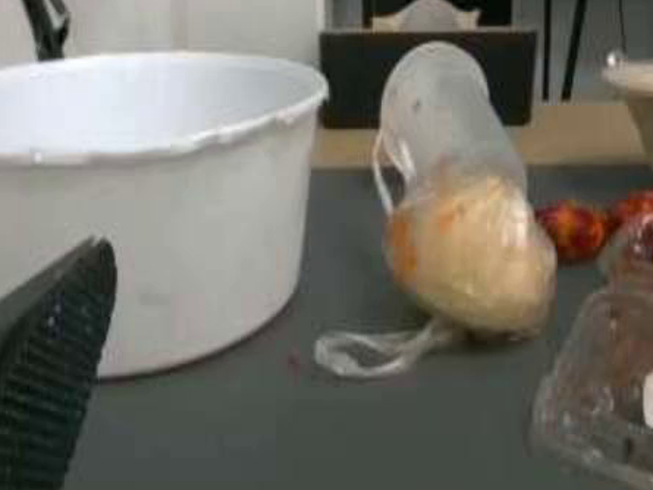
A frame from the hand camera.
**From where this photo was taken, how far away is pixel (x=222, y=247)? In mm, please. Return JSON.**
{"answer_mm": 327}

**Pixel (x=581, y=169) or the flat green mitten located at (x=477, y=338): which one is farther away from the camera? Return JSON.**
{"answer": null}

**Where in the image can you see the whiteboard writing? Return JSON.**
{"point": null}

